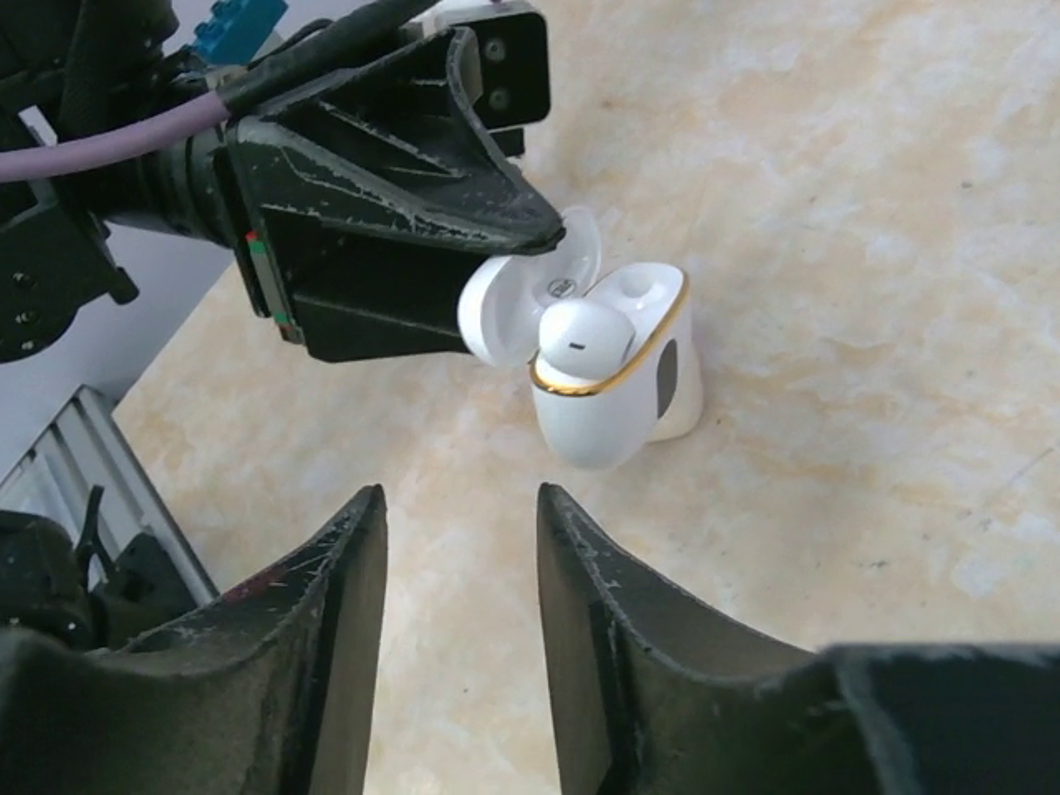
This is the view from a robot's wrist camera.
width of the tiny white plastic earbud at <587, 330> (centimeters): 1.8
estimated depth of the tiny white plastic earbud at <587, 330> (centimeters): 13.8
